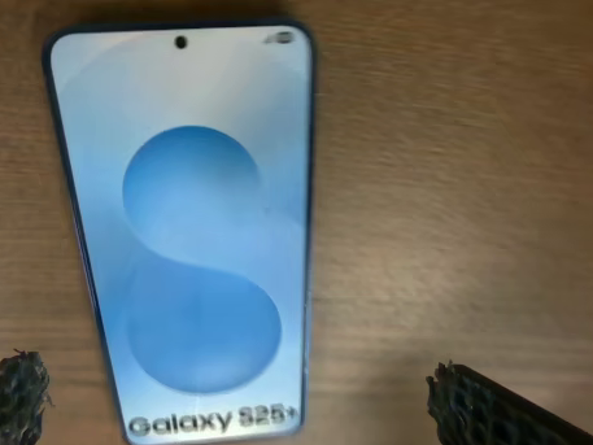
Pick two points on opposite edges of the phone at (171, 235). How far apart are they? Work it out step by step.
True size ≈ 7.6 cm
Endpoints: (78, 238), (308, 231)
Size in pixels = sqrt((308 - 78)^2 + (238 - 231)^2) = 230 px
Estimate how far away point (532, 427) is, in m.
0.068
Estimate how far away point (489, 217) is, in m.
0.160
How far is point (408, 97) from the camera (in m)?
0.139
